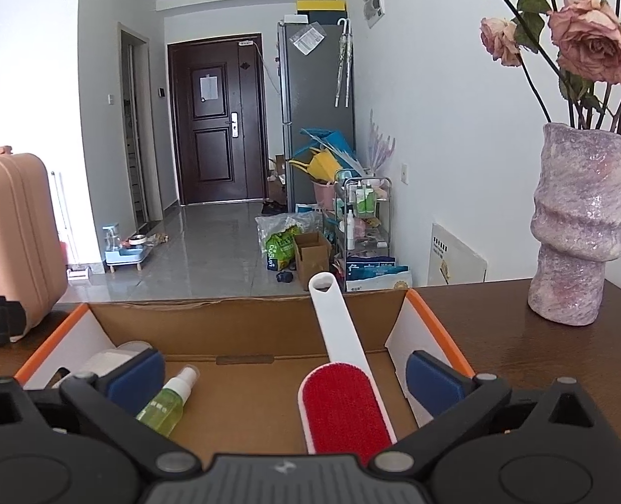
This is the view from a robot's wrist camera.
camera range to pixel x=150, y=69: 351.3 cm.
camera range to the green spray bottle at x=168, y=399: 26.4 cm.
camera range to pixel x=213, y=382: 32.6 cm.
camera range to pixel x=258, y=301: 34.2 cm.
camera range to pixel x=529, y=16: 25.2 cm.
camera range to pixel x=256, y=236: 329.4 cm.
